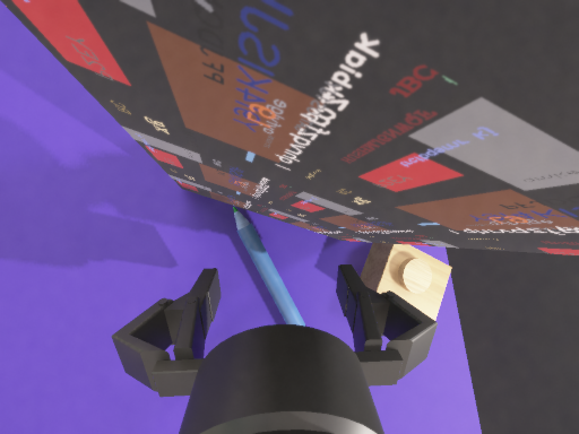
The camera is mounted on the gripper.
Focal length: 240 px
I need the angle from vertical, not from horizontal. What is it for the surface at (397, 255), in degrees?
89

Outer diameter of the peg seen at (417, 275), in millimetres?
28

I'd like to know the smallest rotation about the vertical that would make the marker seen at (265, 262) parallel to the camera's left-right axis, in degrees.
62

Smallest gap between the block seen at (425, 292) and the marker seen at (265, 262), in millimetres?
53

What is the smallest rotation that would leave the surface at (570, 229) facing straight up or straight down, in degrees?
90

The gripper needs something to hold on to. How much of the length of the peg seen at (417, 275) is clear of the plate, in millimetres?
6

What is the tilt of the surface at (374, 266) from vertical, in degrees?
0

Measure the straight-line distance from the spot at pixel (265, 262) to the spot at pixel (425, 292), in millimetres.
140

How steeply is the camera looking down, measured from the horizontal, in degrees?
75

